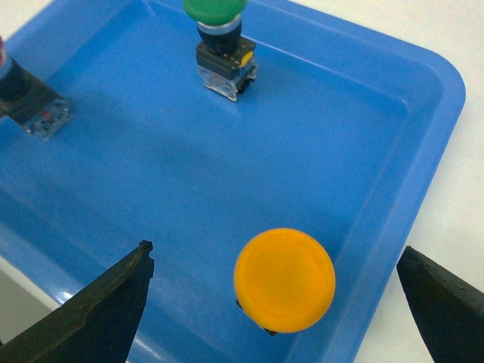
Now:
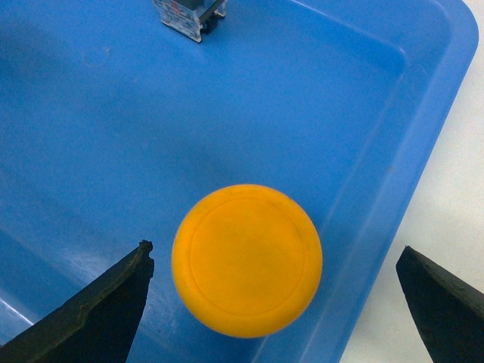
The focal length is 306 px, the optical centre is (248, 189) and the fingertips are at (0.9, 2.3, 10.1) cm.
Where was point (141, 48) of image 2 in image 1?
[189, 108]
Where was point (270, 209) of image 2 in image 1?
[298, 246]
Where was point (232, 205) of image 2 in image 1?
[273, 243]
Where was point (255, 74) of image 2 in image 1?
[281, 124]
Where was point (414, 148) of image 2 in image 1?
[412, 189]
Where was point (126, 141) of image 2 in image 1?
[180, 184]
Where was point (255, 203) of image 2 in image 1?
[289, 241]
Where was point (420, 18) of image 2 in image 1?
[416, 79]
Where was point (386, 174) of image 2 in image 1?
[389, 212]
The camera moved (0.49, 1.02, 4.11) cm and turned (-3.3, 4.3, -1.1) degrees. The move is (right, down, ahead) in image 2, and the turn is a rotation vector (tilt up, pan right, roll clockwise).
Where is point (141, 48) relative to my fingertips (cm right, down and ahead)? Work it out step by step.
Same point in image 1: (189, 108)
Lens distortion: small
With the camera's turn undone = (189, 108) rotated by (3.3, -4.3, 1.1) degrees = (165, 86)
Disparity in y = 86 - 48 = 38 px
Pixels from centre = 86 - 189 = -103 px
Depth = (focal length * move down - pixels from centre * move ahead) / disparity = (306 * 1.02 - (-103) * 4.11) / 38 = (312.12 - (-423.33)) / 38 = 735.45 / 38 = 19.4 cm
Right of the camera = (x - centre x) * depth / focal length = (141 - 248) * 19.4 / 306 = -6.8 cm
Down from the camera = (y - centre y) * depth / focal length = (48 - 189) * 19.4 / 306 = -8.9 cm
Offset = (right, down, depth) - fingertips = (-6.8, -8.9, 19.4) - (0.9, 2.3, 10.1) = (-7.7, -11.2, 9.3) cm
Would the fingertips close on that exact spot? no
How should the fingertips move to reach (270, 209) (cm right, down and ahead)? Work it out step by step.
Same point in image 1: (298, 246)
Lens distortion: small
With the camera's turn undone = (298, 246) rotated by (3.3, -4.3, 1.1) degrees = (273, 228)
Disparity in y = 228 - 209 = 19 px
Pixels from centre = 228 - 189 = 39 px
Depth = (focal length * move down - pixels from centre * move ahead) / disparity = (306 * 1.02 - 39 * 4.11) / 19 = (312.12 - 160.29) / 19 = 151.83 / 19 = 8.0 cm
Right of the camera = (x - centre x) * depth / focal length = (270 - 248) * 8.0 / 306 = 0.6 cm
Down from the camera = (y - centre y) * depth / focal length = (209 - 189) * 8.0 / 306 = 0.5 cm
Offset = (right, down, depth) - fingertips = (0.6, 0.5, 8.0) - (0.9, 2.3, 10.1) = (-0.3, -1.8, -2.1) cm
Would the fingertips close on that exact spot? no
